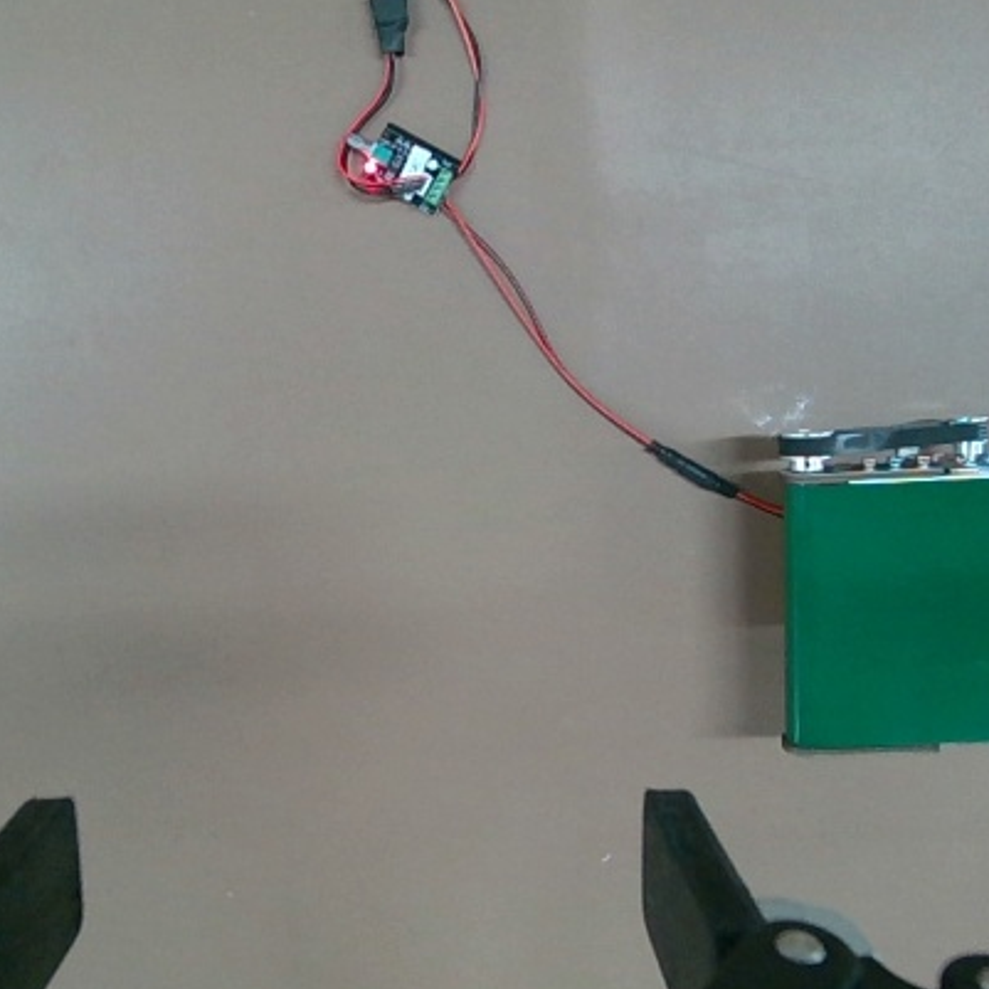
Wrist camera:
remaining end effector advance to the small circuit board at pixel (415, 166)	16 in.
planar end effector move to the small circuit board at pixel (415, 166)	Right: 0 in; up: 8 in.
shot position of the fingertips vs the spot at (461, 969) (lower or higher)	Higher.
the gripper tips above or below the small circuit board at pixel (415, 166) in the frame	Below.
